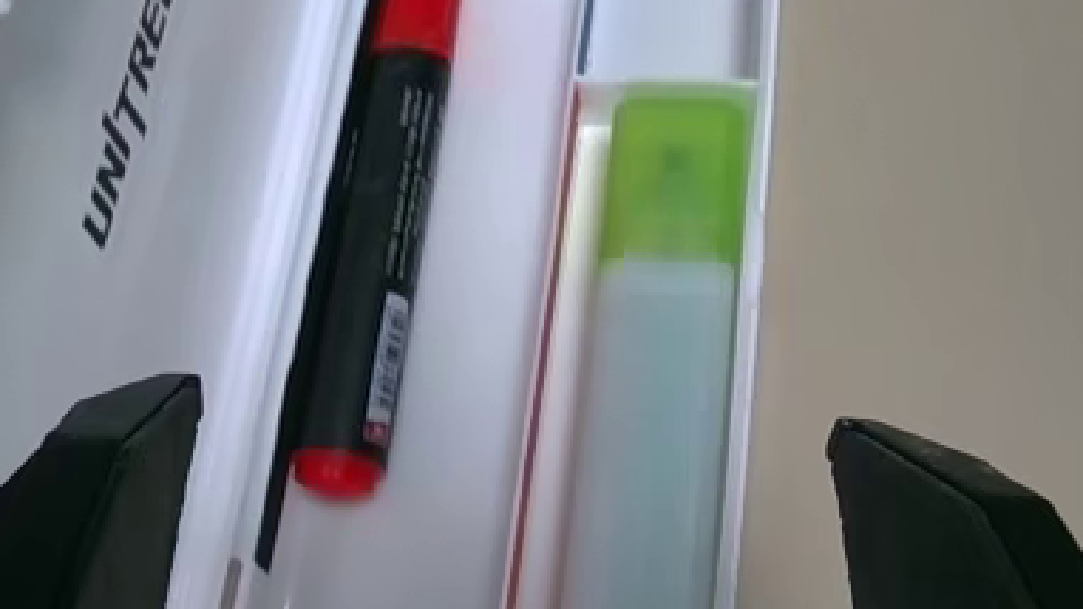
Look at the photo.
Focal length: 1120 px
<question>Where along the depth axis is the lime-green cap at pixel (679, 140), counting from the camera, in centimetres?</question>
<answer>Estimated at 21.8 centimetres.</answer>
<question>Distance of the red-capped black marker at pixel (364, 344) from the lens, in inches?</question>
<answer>The red-capped black marker at pixel (364, 344) sits about 8.4 inches away.</answer>
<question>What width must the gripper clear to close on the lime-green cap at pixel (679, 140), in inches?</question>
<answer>I'd say 1.0 inches.</answer>
